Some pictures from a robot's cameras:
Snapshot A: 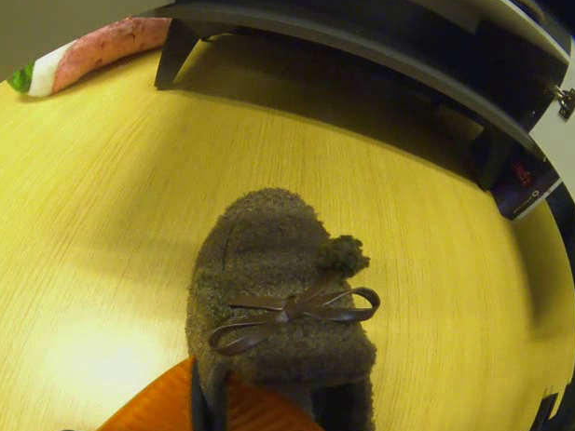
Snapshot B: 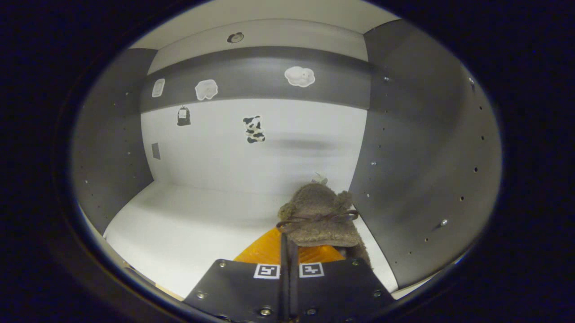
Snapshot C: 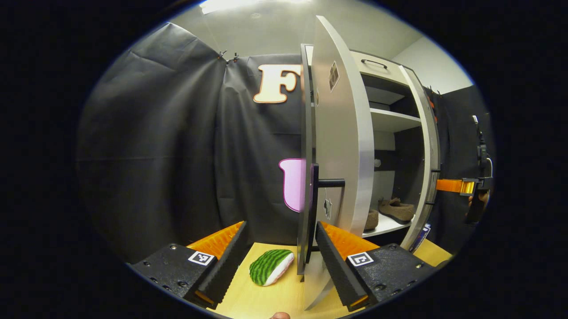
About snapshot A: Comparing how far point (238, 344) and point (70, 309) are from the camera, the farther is point (70, 309).
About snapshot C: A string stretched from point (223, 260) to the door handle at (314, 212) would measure 9.2 centimeters.
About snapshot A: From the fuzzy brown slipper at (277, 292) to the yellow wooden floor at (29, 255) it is 17.1 centimeters.
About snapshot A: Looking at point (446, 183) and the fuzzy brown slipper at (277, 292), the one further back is point (446, 183).
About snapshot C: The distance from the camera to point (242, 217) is 65.3 centimeters.
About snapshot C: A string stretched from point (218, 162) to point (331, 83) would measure 59.8 centimeters.
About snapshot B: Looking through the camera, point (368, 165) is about 22.3 centimeters away.
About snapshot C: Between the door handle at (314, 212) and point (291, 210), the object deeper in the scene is point (291, 210).
